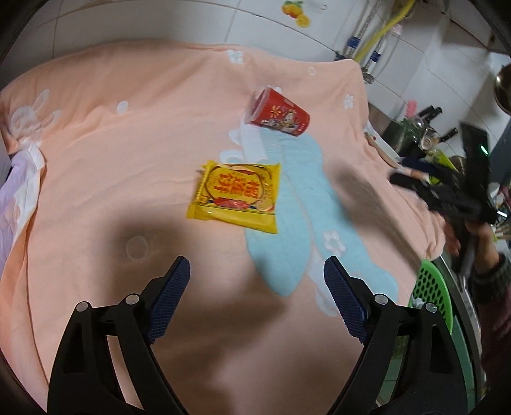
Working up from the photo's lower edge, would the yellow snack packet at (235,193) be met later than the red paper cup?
no
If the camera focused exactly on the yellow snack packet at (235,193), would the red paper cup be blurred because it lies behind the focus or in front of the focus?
behind the focus
